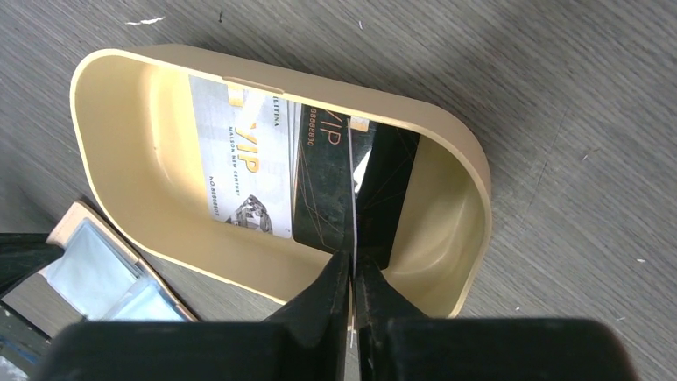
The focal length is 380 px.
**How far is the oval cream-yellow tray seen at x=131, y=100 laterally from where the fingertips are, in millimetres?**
left by 113 mm

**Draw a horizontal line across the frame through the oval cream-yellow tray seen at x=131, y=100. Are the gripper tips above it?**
no

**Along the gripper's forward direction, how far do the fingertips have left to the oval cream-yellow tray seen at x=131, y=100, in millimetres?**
about 88 mm

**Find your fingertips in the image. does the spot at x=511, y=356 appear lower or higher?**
lower

